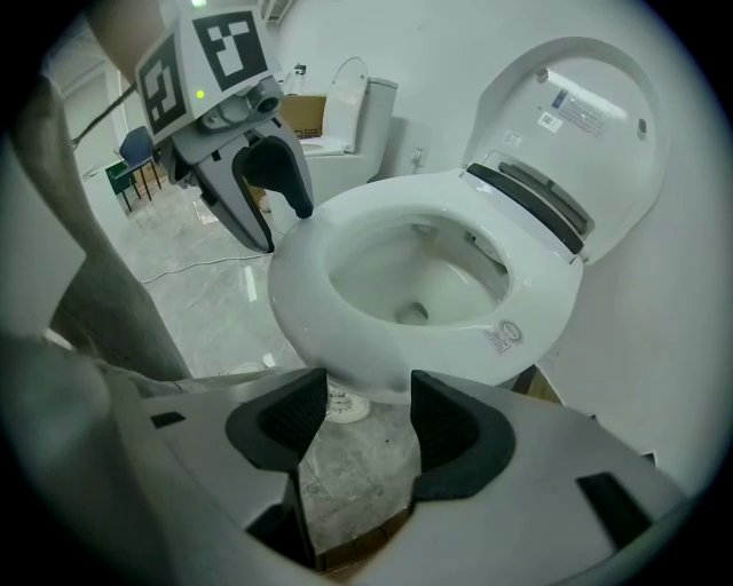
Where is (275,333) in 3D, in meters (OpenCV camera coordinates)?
(-0.318, 0.152, 0.539)

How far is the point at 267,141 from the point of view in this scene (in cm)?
12.4

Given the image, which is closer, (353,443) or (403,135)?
(353,443)

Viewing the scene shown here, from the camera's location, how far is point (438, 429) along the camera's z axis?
0.062 m

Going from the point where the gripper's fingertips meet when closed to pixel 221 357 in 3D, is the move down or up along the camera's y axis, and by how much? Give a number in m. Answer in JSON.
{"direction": "down", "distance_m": 0.175}

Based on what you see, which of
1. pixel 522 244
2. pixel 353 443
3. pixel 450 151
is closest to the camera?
pixel 522 244

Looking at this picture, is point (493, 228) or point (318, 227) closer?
point (318, 227)

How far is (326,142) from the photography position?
0.662m

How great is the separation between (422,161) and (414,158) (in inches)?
1.98

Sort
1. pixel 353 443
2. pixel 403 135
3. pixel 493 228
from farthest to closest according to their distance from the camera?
pixel 403 135
pixel 353 443
pixel 493 228

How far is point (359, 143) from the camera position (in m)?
0.600

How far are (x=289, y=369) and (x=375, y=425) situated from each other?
1.000ft

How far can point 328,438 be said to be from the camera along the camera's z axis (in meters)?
0.377

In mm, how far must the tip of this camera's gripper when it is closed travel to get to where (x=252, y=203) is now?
152

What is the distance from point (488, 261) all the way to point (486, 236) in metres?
0.087

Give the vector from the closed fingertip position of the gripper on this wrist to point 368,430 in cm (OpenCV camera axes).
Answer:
(0.6, 34.0, 29.4)

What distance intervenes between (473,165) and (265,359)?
0.798 meters

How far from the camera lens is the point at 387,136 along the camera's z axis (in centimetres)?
70.8

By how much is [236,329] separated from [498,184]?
860 millimetres

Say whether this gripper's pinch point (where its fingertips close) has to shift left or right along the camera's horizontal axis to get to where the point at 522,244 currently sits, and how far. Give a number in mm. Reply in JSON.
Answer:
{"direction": "right", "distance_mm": 241}

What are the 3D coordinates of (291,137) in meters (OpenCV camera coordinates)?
(-0.081, -0.159, 0.138)

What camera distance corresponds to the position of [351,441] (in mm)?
381

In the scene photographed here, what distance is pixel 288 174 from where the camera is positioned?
16.1 cm

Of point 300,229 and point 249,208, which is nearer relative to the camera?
point 249,208

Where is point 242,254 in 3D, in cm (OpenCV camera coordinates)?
(-59.7, -16.4, 70.3)

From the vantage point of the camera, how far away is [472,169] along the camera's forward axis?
319mm

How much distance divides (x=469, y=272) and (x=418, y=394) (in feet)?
1.321
